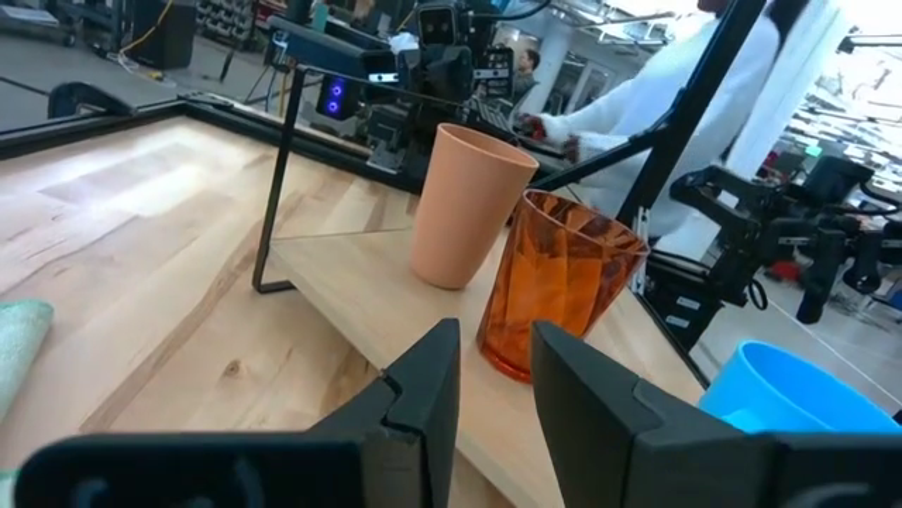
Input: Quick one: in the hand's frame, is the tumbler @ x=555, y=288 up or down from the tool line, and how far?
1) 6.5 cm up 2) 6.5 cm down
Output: 2
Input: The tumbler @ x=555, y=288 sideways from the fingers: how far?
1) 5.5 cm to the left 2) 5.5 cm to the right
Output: 2
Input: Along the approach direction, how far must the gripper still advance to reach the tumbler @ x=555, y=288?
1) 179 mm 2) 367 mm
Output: 1
